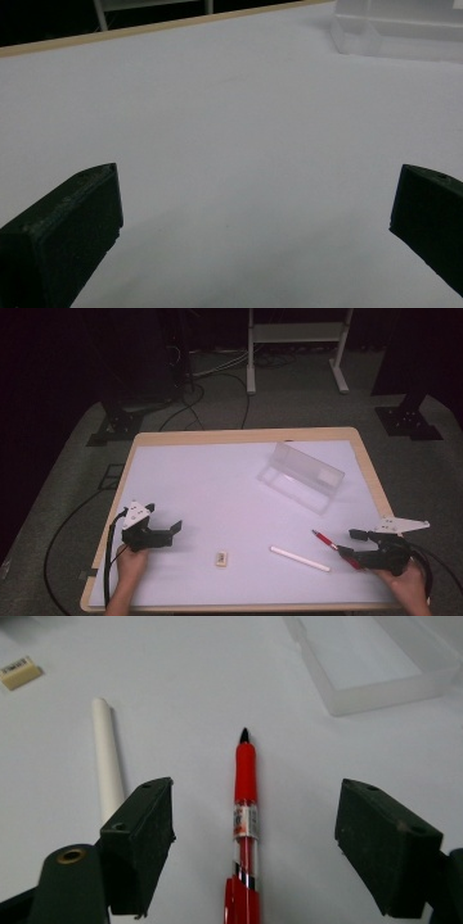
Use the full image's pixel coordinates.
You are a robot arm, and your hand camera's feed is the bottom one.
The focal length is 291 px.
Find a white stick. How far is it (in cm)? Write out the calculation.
Location: (106, 752)
Edge pixels: (96, 760), (117, 757)
Size in pixels = √((117 - 96)² + (760 - 757)²) = 21 px
Physical size ≈ 1.3 cm
Distance = focal length × physical size / size in pixels = 291 × 1.3 / 21 = 18.0 cm
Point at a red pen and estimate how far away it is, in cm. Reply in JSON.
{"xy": [246, 783], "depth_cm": 15.2}
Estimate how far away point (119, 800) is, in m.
0.17
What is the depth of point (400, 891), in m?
0.07
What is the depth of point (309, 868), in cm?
13.0
